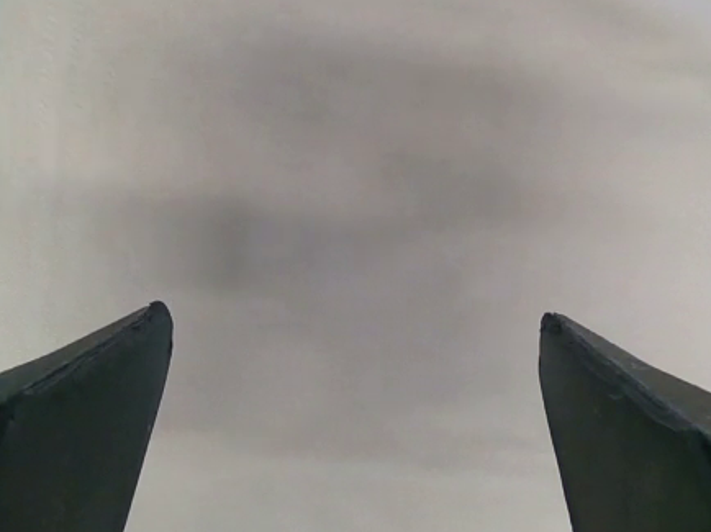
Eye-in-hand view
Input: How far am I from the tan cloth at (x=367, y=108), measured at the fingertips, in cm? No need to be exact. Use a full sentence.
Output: The tan cloth at (x=367, y=108) sits 9 cm from the gripper's fingertips.
